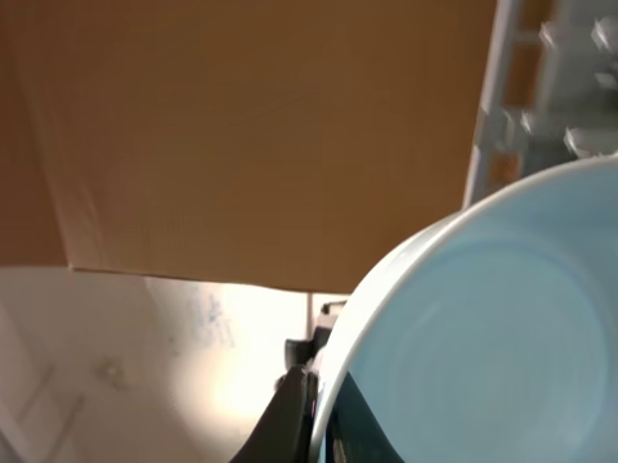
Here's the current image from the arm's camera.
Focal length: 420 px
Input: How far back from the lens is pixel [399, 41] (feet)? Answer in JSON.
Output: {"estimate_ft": 1.5}
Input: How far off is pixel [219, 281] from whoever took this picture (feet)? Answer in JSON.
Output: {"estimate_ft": 2.1}
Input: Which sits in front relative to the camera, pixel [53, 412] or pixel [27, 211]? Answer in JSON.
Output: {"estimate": "pixel [27, 211]"}
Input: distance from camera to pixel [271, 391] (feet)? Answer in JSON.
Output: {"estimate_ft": 8.8}
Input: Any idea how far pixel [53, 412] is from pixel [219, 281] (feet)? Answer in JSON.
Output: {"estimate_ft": 9.3}
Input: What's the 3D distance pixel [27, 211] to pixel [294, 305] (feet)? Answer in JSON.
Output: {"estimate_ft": 6.2}
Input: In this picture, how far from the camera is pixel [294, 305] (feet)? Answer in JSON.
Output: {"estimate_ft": 8.0}
